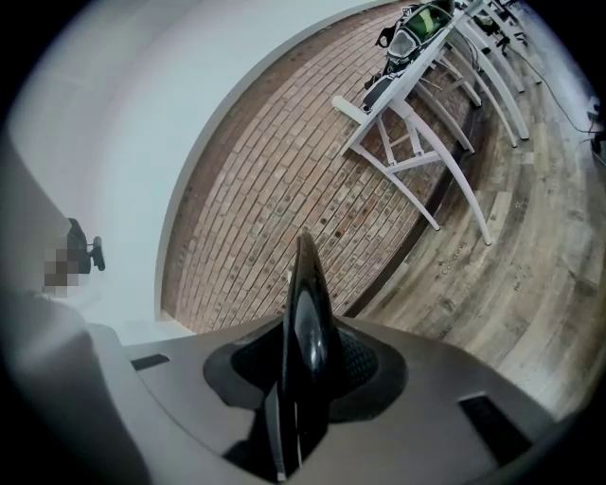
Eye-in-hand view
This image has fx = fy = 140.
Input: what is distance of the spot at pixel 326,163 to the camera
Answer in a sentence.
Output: The estimated depth of the spot at pixel 326,163 from the camera is 67.7 centimetres.
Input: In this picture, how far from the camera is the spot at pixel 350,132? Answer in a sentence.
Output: The spot at pixel 350,132 has a depth from the camera of 62.7 centimetres.
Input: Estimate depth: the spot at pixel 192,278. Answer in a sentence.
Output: Relative to the camera, the spot at pixel 192,278 sits at a depth of 84.8 centimetres.
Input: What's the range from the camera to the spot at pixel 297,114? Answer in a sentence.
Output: From where the picture was taken, the spot at pixel 297,114 is about 59.9 centimetres away.
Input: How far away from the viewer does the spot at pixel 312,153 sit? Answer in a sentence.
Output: The camera depth at the spot at pixel 312,153 is 66.3 centimetres.
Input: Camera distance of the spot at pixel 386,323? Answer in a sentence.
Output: The photo places the spot at pixel 386,323 at a depth of 67.9 centimetres.
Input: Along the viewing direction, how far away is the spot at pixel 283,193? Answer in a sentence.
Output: The photo places the spot at pixel 283,193 at a depth of 71.8 centimetres.
